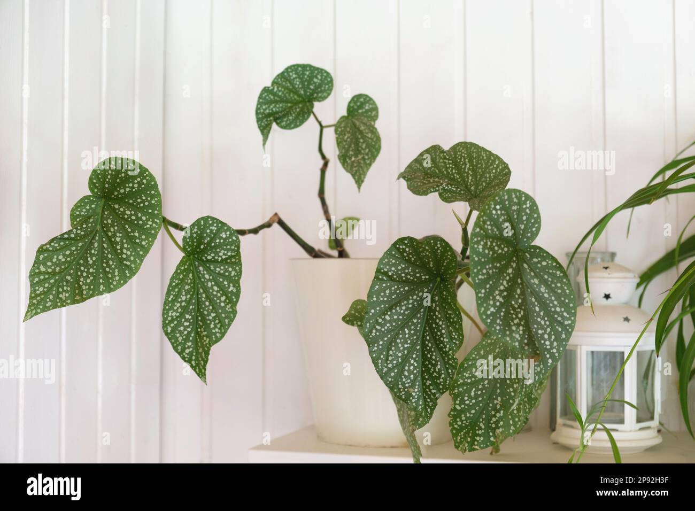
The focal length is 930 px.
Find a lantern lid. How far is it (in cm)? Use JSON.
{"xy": [613, 320], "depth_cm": 100.3}
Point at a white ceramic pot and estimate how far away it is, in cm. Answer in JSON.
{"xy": [348, 359], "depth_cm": 102.0}
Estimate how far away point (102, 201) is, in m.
0.892
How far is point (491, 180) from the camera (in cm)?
91.7
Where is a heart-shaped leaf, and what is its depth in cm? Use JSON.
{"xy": [415, 321], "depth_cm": 87.3}
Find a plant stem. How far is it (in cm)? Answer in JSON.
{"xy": [255, 231], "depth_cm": 103.0}
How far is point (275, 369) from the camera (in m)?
1.229
